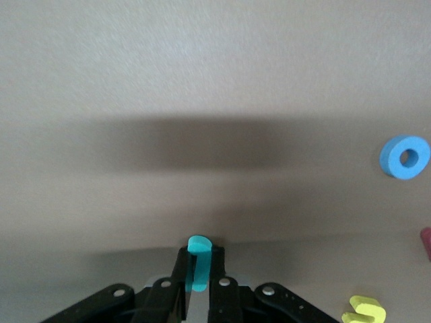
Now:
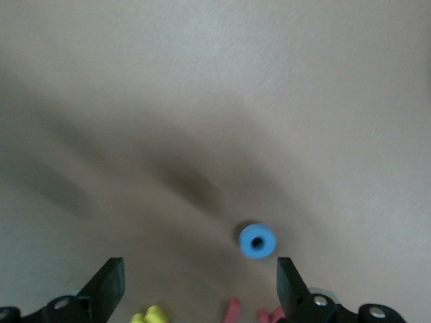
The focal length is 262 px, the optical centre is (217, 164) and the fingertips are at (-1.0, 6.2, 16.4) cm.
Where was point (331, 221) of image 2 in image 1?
out of view
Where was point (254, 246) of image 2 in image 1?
[405, 163]
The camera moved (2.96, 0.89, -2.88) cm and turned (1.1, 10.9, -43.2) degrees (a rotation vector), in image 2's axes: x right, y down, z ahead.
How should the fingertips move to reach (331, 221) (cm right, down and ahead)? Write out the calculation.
Match in image 1: out of view, so can't triangulate
Estimated depth ≈ 19.2 cm
Right of the camera = (x − centre x) × depth / focal length = (331 − 217) × 19.2 / 262 = 8.4 cm
Down from the camera = (y − centre y) × depth / focal length = (221 − 164) × 19.2 / 262 = 4.2 cm
From the fingertips = (right, down, depth) − fingertips = (8.4, 4.2, 19.2) − (-1.0, 6.2, 16.4) = (9.4, -2.0, 2.8) cm
Between the fingers? no
